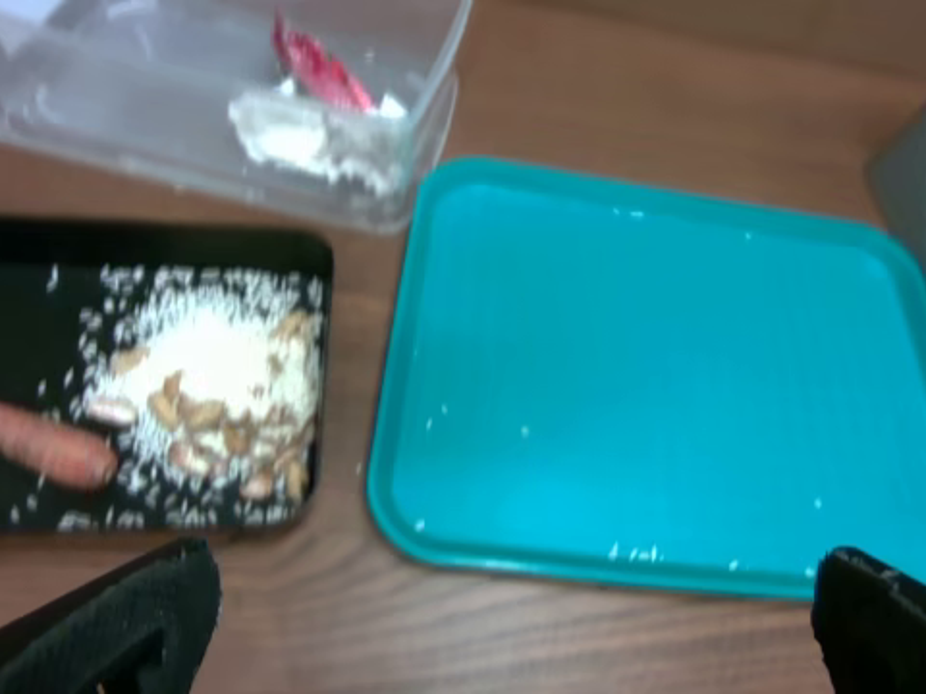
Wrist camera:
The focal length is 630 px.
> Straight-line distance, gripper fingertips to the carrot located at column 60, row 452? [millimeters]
318 millimeters
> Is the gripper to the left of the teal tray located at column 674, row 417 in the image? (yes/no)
yes
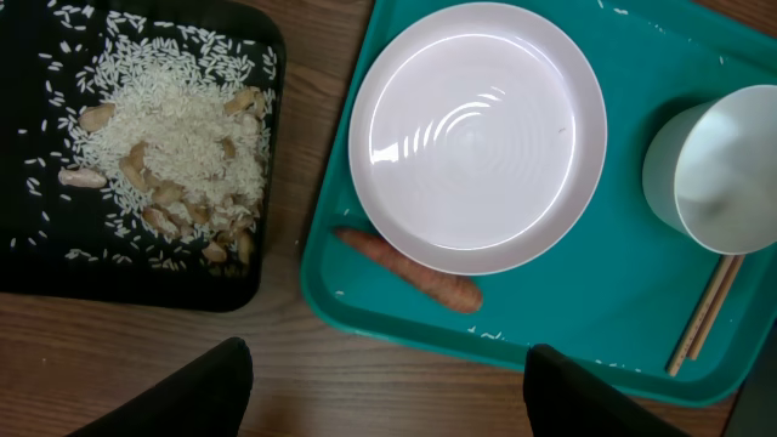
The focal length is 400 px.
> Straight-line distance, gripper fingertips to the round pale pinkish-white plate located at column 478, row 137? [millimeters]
225 millimeters
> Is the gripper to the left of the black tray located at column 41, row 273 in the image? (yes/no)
no
